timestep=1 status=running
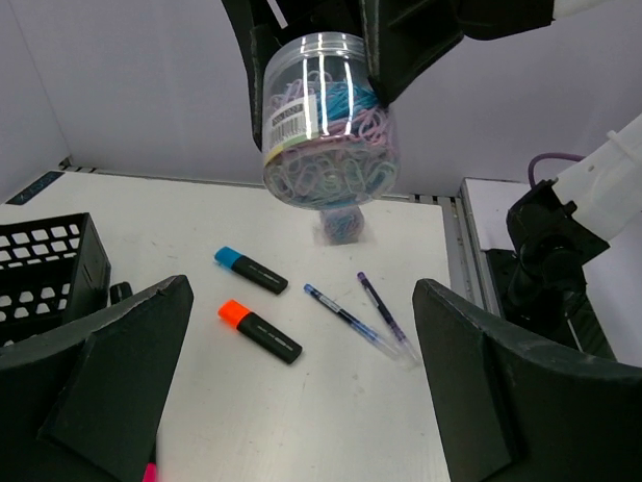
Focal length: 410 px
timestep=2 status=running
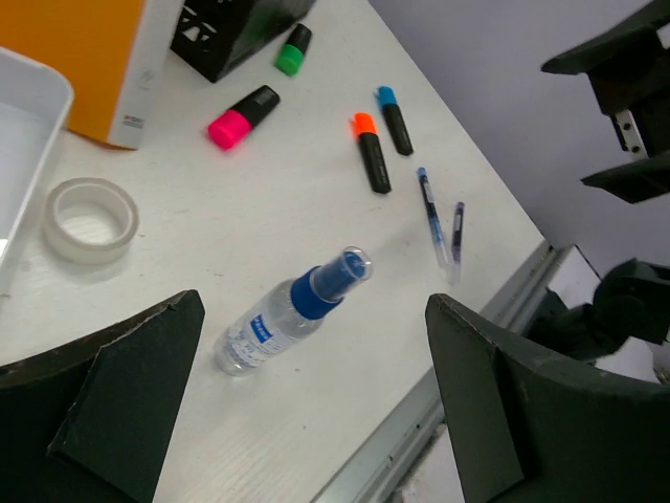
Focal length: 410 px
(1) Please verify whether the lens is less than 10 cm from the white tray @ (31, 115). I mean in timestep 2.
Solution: no
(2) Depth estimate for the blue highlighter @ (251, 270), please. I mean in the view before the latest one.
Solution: about 51.1 cm
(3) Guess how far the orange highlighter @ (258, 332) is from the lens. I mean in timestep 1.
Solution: about 43.7 cm
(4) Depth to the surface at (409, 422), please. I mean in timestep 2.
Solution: about 33.4 cm
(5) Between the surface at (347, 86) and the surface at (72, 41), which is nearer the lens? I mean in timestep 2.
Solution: the surface at (72, 41)
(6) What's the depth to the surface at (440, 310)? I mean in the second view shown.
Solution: about 13.1 cm
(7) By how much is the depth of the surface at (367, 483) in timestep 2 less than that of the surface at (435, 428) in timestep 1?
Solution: 8.2 cm
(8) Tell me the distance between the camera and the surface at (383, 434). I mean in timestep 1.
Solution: about 36.7 cm
